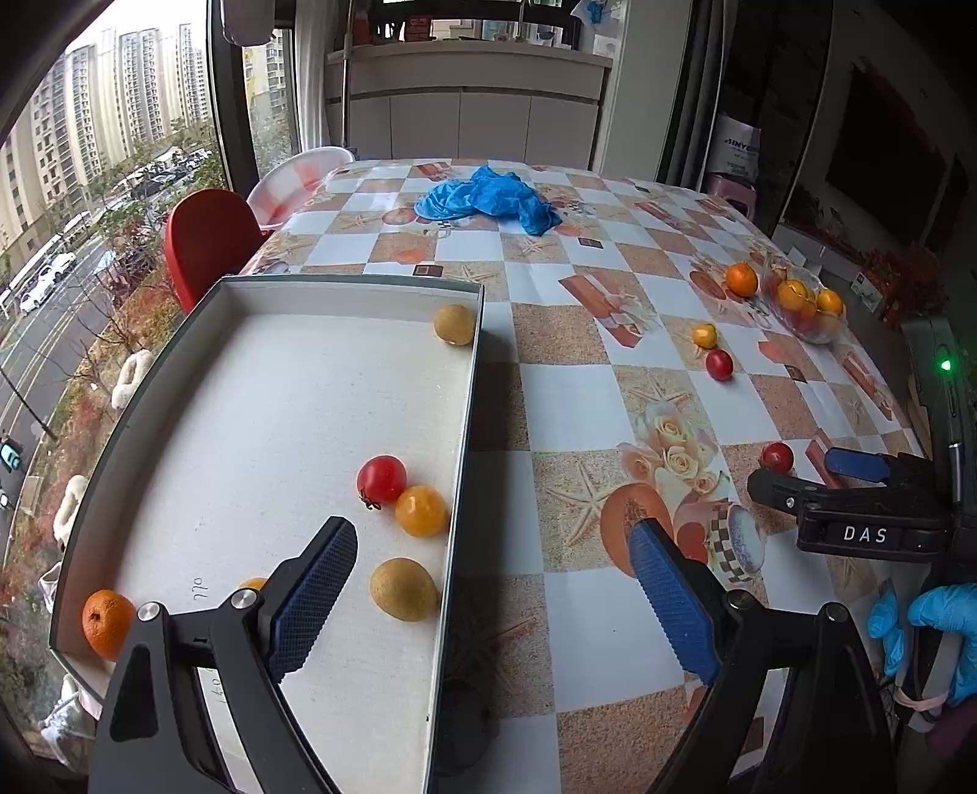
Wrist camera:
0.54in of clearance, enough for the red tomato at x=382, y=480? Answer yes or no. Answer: No
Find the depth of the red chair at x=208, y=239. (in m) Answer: 0.628m
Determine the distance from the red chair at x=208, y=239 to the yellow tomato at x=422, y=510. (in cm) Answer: 92.2cm
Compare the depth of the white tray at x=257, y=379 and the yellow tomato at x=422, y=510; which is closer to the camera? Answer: The yellow tomato
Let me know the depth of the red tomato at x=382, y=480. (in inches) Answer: 6.2in
